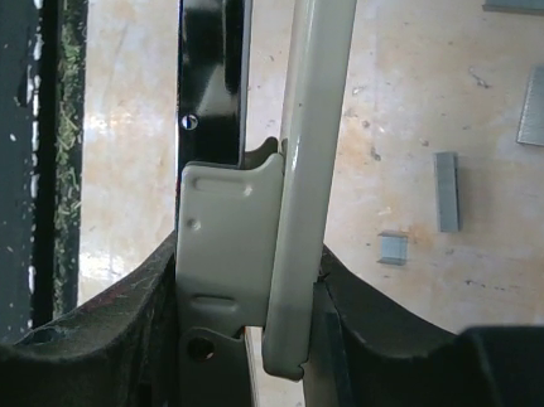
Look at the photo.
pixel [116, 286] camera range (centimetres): 10.0
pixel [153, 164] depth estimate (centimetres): 28.5
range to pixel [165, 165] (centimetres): 28.2
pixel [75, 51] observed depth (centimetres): 31.5
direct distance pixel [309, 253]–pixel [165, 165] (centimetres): 19.6
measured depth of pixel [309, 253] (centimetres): 10.1
